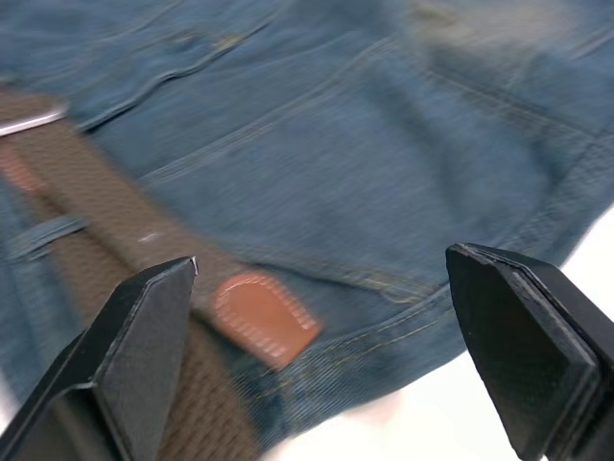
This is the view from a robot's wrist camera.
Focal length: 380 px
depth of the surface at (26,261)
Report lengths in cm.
14.1 centimeters
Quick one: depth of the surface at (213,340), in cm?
11.6 centimeters
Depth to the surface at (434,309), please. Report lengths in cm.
13.4 centimeters
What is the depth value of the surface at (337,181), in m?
0.167 meters
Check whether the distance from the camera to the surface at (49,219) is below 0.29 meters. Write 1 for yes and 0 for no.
1
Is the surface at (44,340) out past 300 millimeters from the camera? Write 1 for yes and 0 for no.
0
